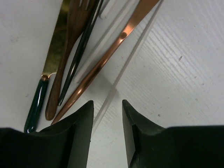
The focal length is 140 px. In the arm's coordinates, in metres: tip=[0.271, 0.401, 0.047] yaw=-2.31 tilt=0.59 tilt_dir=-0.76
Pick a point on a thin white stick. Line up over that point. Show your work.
Thin white stick: at (114, 86)
Going straight down, the gripper lands at: (108, 96)
Gap right in the picture ~ 0.008 m
Gap up in the picture ~ 0.012 m
Picture right, in the arm's axes = (cos(yaw), sin(yaw)) = (cos(-2.31), sin(-2.31)) = (-0.674, -0.739)
Picture up, in the arm's axes = (-sin(yaw), cos(yaw)) = (0.739, -0.674)
Move = gap right * picture right + gap up * picture up = 0.008 * (-0.674, -0.739) + 0.012 * (0.739, -0.674) = (0.003, -0.014) m
New position = tip + move = (0.271, 0.401) + (0.003, -0.014) = (0.274, 0.387) m
Distance to move = sqrt(0.003**2 + (-0.014)**2) = 0.014 m
Lined up already (within 0.02 m)? 0.014 < 0.02, so yes
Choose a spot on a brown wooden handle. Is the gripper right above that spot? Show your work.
Brown wooden handle: at (61, 77)
Going straight down, the gripper lands at: (108, 96)
Gap right in the picture ~ -0.053 m
Gap up in the picture ~ 0.025 m
Picture right, in the arm's axes = (cos(yaw), sin(yaw)) = (cos(-2.31), sin(-2.31)) = (-0.674, -0.739)
Picture up, in the arm's axes = (-sin(yaw), cos(yaw)) = (0.739, -0.674)
Move = gap right * picture right + gap up * picture up = -0.053 * (-0.674, -0.739) + 0.025 * (0.739, -0.674) = (0.054, 0.022) m
New position = tip + move = (0.271, 0.401) + (0.054, 0.022) = (0.325, 0.423) m
Distance to move = sqrt(0.054**2 + 0.022**2) = 0.058 m
Lined up (within 0.02 m)? 0.058 >= 0.02, so no
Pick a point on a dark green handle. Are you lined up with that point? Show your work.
Dark green handle: at (38, 98)
Going straight down, the gripper lands at: (108, 96)
Gap right in the picture ~ -0.082 m
Gap up in the picture ~ 0.001 m
Picture right, in the arm's axes = (cos(yaw), sin(yaw)) = (cos(-2.31), sin(-2.31)) = (-0.674, -0.739)
Picture up, in the arm's axes = (-sin(yaw), cos(yaw)) = (0.739, -0.674)
Move = gap right * picture right + gap up * picture up = -0.082 * (-0.674, -0.739) + 0.001 * (0.739, -0.674) = (0.056, 0.060) m
New position = tip + move = (0.271, 0.401) + (0.056, 0.060) = (0.327, 0.461) m
Distance to move = sqrt(0.056**2 + 0.060**2) = 0.082 m
Lined up (within 0.02 m)? 0.082 >= 0.02, so no
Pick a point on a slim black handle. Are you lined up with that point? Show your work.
Slim black handle: at (78, 52)
Going straight down, the gripper lands at: (108, 96)
Gap right in the picture ~ -0.029 m
Gap up in the picture ~ 0.052 m
Picture right, in the arm's axes = (cos(yaw), sin(yaw)) = (cos(-2.31), sin(-2.31)) = (-0.674, -0.739)
Picture up, in the arm's axes = (-sin(yaw), cos(yaw)) = (0.739, -0.674)
Move = gap right * picture right + gap up * picture up = -0.029 * (-0.674, -0.739) + 0.052 * (0.739, -0.674) = (0.058, -0.014) m
New position = tip + move = (0.271, 0.401) + (0.058, -0.014) = (0.329, 0.387) m
Distance to move = sqrt(0.058**2 + (-0.014)**2) = 0.060 m
Lined up (within 0.02 m)? 0.060 >= 0.02, so no
